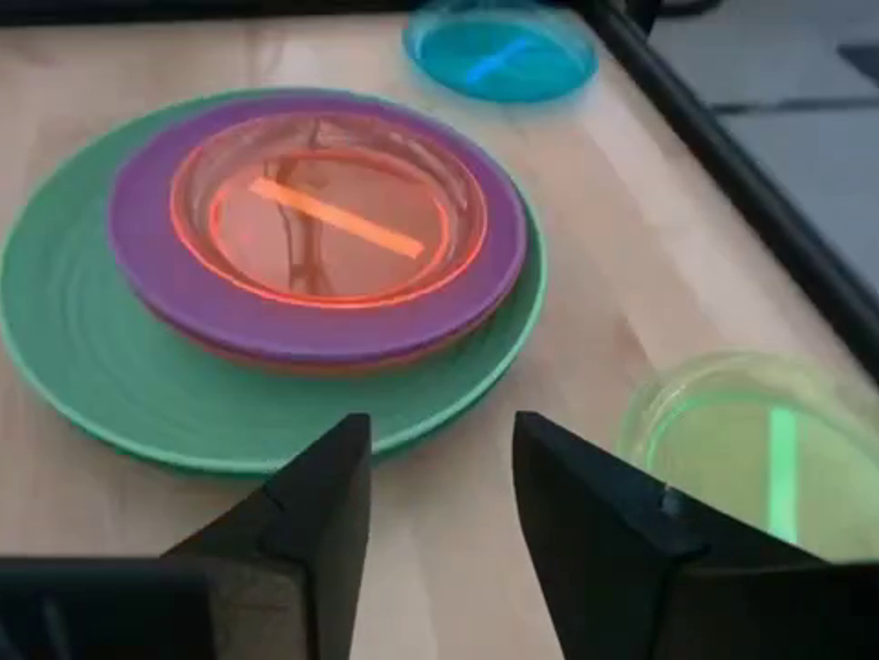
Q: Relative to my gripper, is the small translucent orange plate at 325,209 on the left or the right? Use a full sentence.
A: Relative to my fingers, the small translucent orange plate at 325,209 is on my left.
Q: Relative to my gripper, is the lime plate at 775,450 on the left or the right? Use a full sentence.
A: Relative to my fingers, the lime plate at 775,450 is on my right.
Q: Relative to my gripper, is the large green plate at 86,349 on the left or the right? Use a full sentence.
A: Relative to my fingers, the large green plate at 86,349 is on my left.
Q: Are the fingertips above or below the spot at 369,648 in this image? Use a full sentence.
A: In the image, the fingertips are above the spot at 369,648.
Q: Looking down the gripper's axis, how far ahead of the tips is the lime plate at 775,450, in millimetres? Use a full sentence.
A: The remaining forward travel before the fingers are even with the lime plate at 775,450 is 143 mm.
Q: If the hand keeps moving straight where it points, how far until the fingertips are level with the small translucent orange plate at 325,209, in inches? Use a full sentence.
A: Along the tool axis, the small translucent orange plate at 325,209 sits beyond the tool tip by 8.3 in.
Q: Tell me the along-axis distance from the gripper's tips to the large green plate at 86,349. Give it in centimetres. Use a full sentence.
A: The large green plate at 86,349 lies ahead of the gripper tips, along the gripper axis, by 14.6 cm.
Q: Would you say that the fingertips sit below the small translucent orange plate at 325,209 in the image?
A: Yes.
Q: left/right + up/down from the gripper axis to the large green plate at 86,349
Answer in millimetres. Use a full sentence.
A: The alignment correction needed for the large green plate at 86,349 in the tool frame is 141 mm to the left and 41 mm down.
